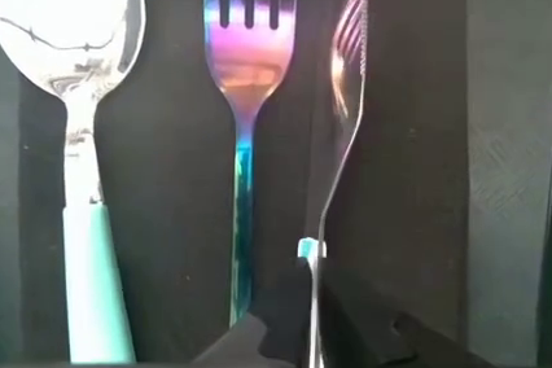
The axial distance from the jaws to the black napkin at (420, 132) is 0.015 m.
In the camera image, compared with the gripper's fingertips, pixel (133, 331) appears lower.
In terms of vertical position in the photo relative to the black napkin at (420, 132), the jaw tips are further down.
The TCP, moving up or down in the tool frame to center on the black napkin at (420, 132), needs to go 0.036 m up.
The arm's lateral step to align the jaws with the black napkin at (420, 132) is 0.027 m to the right.
